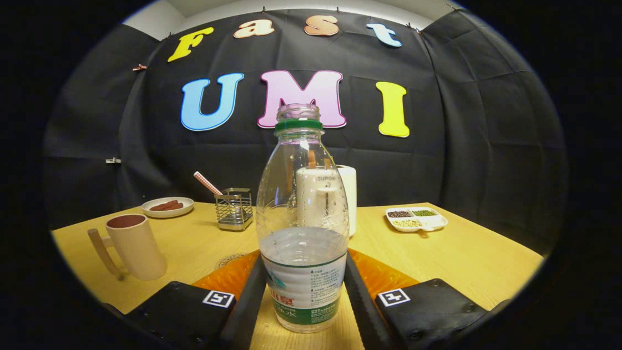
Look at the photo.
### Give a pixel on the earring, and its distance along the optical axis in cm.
Not in view

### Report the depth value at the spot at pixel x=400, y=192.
69.6 cm

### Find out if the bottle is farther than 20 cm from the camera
Nope

